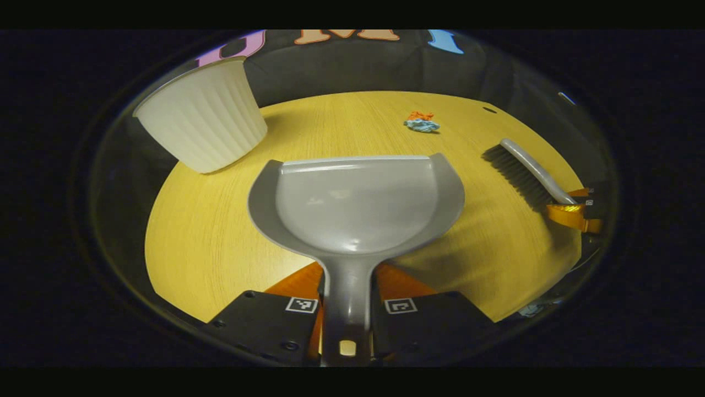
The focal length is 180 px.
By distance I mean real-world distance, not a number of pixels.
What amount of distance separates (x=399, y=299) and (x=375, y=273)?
0.039 m

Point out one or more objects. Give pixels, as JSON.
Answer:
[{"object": "white ribbed garbage bin", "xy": [207, 118]}, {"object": "yellow wood-grain tabletop", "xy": [220, 231]}]

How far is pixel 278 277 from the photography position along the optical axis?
0.495 feet

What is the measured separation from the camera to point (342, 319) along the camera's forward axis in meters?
0.086

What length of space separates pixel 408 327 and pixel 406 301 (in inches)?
0.83

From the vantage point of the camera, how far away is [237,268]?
0.512 feet

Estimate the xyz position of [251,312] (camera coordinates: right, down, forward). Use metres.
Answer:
(-0.047, 0.060, 0.055)

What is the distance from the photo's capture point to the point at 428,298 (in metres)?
0.071

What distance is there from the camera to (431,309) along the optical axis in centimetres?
6.1

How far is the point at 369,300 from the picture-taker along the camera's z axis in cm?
8.4

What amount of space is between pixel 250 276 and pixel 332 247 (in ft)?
0.344

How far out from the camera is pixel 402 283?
98mm

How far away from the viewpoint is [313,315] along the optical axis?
6.1cm

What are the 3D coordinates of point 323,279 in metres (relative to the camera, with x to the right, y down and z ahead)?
(-0.019, 0.060, 0.104)

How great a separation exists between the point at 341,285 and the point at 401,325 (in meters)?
0.058
